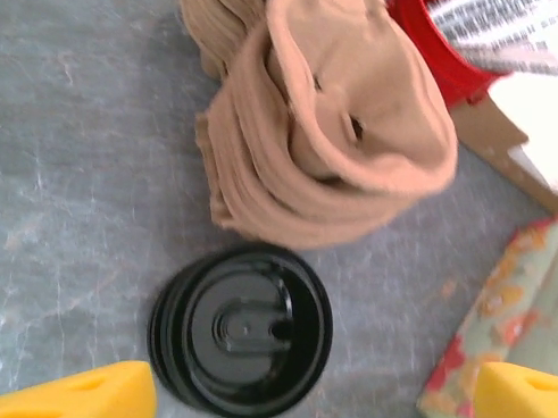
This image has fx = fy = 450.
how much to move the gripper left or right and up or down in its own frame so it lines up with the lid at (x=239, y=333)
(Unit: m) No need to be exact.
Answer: Move the gripper 0.04 m left and 0.09 m down.
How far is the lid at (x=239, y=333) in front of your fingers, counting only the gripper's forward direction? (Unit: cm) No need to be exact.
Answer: Around 12 cm to go.
